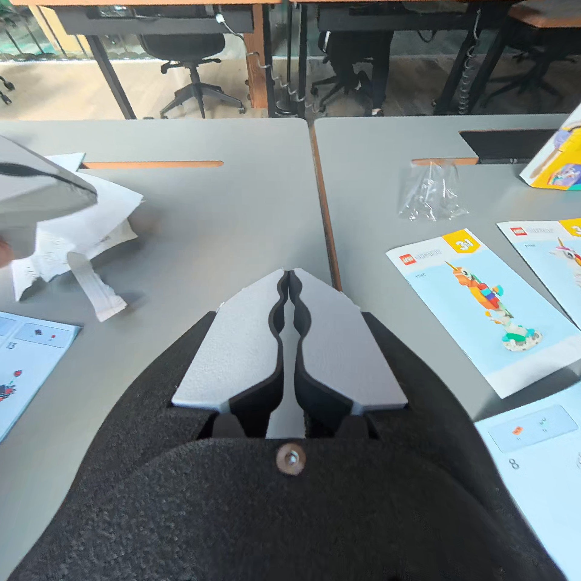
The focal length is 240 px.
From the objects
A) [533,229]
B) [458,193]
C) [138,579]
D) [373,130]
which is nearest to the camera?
[138,579]

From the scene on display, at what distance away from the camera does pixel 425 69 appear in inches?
106.78

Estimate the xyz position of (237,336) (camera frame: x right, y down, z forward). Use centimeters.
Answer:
(-1.8, 1.6, 8.4)

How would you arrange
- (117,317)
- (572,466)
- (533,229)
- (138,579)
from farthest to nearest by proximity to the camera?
(533,229) → (117,317) → (572,466) → (138,579)

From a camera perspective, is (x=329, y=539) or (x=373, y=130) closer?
(x=329, y=539)

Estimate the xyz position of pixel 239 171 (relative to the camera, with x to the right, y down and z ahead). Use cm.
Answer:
(-8.3, -19.3, 39.6)

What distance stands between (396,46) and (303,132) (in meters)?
3.925

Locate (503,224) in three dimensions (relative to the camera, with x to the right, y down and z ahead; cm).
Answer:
(27.8, -8.7, 31.9)

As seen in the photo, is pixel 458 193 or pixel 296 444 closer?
pixel 296 444

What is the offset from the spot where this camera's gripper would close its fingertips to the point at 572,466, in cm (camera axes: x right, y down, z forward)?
(19.5, 13.1, 2.5)

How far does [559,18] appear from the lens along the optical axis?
117.4cm

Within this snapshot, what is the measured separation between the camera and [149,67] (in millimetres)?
2780

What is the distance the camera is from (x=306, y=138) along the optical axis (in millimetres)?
455

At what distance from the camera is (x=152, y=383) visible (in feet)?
0.222

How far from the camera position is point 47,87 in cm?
247.0

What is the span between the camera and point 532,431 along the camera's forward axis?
0.596ft

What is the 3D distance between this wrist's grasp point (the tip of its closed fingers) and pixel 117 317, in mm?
212

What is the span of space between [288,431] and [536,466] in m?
0.179

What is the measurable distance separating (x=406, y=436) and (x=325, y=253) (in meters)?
0.256

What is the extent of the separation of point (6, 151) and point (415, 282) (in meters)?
0.328

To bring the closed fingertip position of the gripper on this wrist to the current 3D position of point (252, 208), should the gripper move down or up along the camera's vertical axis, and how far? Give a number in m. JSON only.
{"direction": "up", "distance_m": 0.106}

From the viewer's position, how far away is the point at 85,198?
14.8 cm

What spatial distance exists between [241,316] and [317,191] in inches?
12.91

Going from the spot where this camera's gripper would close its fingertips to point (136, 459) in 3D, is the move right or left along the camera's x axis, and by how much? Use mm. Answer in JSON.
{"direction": "left", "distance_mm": 33}

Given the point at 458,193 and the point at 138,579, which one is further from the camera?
the point at 458,193

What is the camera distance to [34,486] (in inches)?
6.95

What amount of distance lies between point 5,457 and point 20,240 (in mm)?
172
